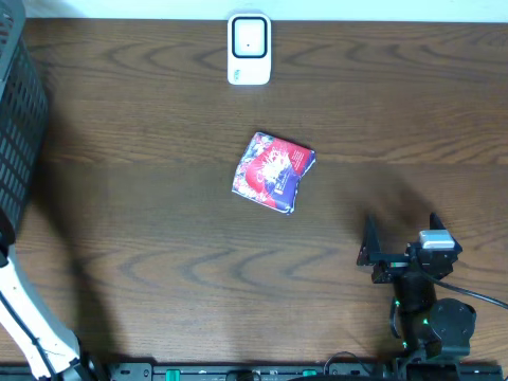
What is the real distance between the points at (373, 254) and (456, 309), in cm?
13.5
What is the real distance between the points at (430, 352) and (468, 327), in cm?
5.9
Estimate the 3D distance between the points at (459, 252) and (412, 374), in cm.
19.4
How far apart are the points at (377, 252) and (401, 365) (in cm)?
15.6
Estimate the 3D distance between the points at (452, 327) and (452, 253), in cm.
15.3
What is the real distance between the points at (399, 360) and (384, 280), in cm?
12.2
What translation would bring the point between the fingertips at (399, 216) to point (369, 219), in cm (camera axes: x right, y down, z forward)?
-5.1, 0.4, -1.4
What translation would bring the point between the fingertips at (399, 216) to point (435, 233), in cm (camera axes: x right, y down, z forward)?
5.4, 2.6, -0.6
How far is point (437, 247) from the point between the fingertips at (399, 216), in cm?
7.5
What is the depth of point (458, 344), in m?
0.583
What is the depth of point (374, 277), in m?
0.738
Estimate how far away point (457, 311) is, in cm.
60.0
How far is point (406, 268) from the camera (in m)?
0.693
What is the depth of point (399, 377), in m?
0.645
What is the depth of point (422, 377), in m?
0.634
